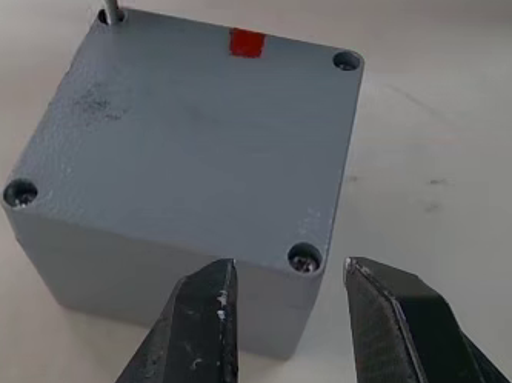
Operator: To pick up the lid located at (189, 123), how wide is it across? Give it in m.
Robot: 0.074 m
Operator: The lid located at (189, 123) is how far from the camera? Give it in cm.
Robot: 14.8 cm
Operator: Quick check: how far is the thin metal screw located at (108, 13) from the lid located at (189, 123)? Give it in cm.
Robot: 4.4 cm
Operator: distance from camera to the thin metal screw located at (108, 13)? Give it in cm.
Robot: 16.4 cm
